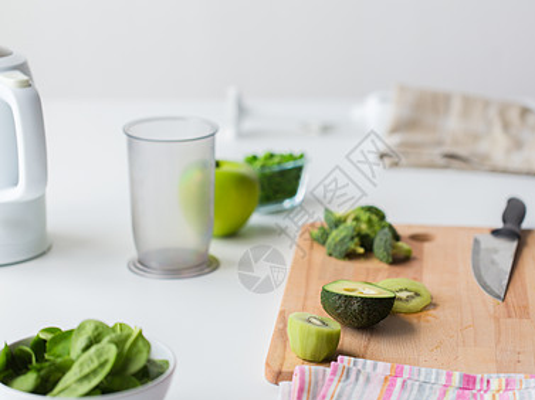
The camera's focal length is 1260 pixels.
Q1. Distance, the kitchen knife at (498, 251) to the beige fabric bag at (476, 135)? Answer in a sentence.
A1. My estimate is 44 cm.

Q2. How do the beige fabric bag and the halved avocado compare, which is closer to the camera? Answer in a sentence.
A2. It looks like the halved avocado is nearer.

Q3. depth from camera for the kitchen knife
Tell me briefly.
A3. Maybe 138 cm.

Q4. Guess how far the green apple is from the lens. Answer in a sentence.
A4. It's roughly 140 cm from the lens.

Q5. Report the depth value at the spot at (459, 284). Tell me briefly.
A5. 130 cm or so.

Q6. Please give distance of the green apple at (234, 196) from the halved avocado at (356, 302). Tell me briefly.
A6. Estimated: 29 cm.

Q7. What distance separates the spot at (348, 305) from the camera? Answer in a sentence.
A7. That's 117 cm.

